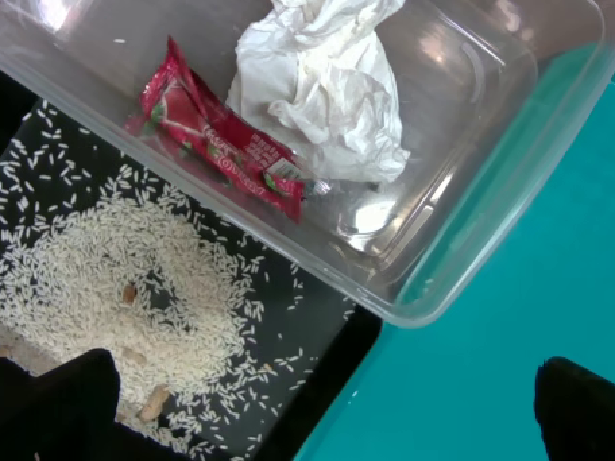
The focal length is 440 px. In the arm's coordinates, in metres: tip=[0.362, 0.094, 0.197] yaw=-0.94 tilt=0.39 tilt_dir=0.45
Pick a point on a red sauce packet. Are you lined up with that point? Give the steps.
Red sauce packet: pixel (182, 105)
Where the gripper would land: (309, 279)
Offset right in the image ≈ -0.072 m
Offset up in the image ≈ 0.087 m
Image right, in the arm's axes = (cos(yaw), sin(yaw)) = (cos(-0.94), sin(-0.94)) = (0.590, -0.808)
Image up, in the arm's axes = (-sin(yaw), cos(yaw)) = (0.808, 0.590)
Move = offset right × image right + offset up × image up = -0.072 × (0.590, -0.808) + 0.087 × (0.808, 0.590) = (0.028, 0.110) m
Target = tip + move = (0.362, 0.094) + (0.028, 0.110) = (0.390, 0.204) m
Length of the move = √(0.028² + 0.110²) = 0.114 m
Lined up (within 0.02 m)? 0.114 ≥ 0.02, so no
